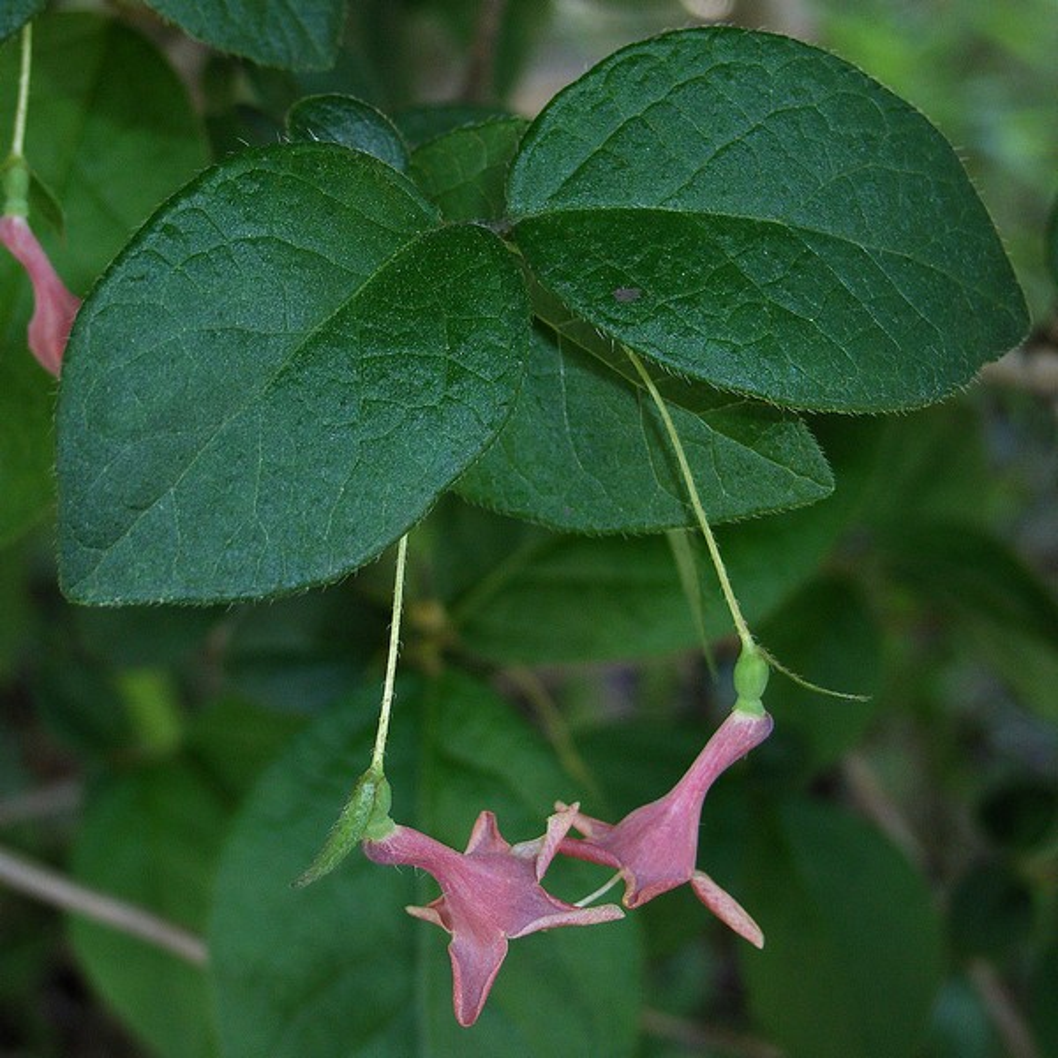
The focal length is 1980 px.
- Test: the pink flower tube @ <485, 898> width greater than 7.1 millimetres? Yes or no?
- yes
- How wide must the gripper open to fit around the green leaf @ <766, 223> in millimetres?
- 27 millimetres
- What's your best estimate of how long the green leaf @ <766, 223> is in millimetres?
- 41 millimetres
